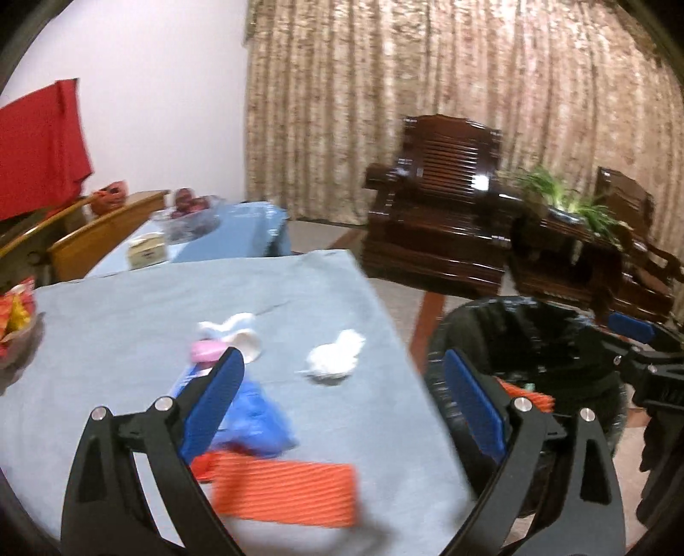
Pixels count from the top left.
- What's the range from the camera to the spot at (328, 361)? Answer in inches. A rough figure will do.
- 12 inches
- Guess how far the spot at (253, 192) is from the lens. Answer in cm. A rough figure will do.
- 248 centimetres
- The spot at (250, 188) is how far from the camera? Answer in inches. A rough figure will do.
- 97 inches
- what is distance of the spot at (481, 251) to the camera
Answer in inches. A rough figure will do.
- 47 inches
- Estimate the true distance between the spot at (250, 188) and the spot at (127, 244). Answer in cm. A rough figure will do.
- 196 centimetres
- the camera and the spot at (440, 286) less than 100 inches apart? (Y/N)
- Y
